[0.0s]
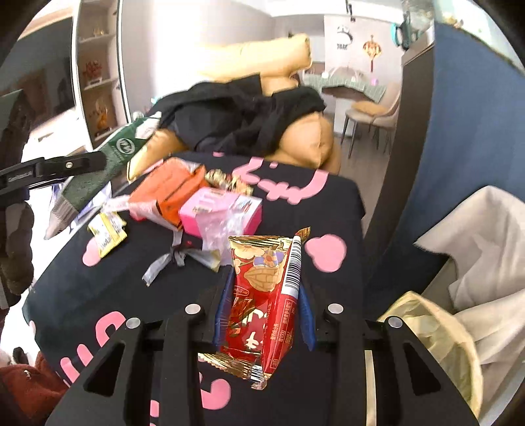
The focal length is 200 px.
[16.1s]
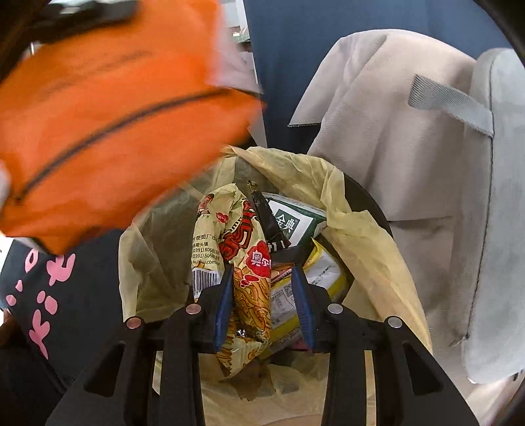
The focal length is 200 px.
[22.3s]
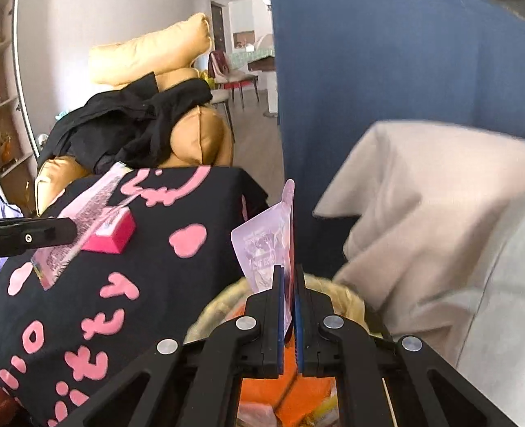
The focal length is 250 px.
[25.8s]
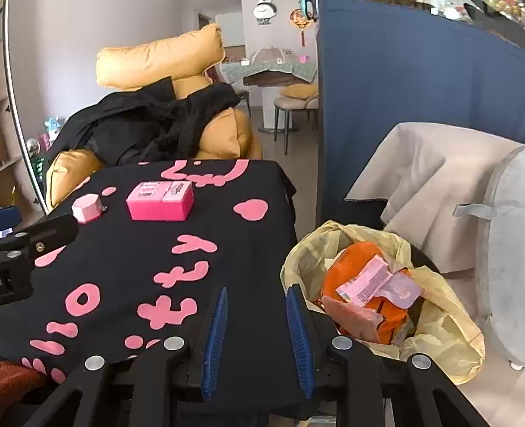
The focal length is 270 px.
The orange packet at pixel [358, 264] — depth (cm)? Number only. 33.9
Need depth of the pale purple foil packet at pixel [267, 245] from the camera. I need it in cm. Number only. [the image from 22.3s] 14.5
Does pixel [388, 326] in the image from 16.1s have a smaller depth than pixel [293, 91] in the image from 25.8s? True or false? true
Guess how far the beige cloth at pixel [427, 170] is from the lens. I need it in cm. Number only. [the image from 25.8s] 34.0
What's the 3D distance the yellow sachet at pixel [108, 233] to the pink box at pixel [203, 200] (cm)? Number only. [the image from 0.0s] 19.0
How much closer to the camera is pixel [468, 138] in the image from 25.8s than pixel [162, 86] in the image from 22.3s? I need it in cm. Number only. 59.9
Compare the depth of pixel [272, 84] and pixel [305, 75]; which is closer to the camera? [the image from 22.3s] pixel [305, 75]
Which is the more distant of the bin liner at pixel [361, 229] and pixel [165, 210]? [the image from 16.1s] pixel [165, 210]
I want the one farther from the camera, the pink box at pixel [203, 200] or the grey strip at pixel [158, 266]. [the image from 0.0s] pink box
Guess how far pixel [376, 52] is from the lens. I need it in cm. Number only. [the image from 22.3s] 31.1
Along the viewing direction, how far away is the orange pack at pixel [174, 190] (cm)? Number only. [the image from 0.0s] 33.0
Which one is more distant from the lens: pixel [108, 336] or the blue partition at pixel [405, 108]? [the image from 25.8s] blue partition at pixel [405, 108]
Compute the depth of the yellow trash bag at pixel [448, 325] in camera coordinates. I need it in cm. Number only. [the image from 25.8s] 22.3
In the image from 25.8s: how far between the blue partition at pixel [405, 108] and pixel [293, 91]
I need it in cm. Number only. 195.3
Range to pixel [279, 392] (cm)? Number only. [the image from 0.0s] 14.8
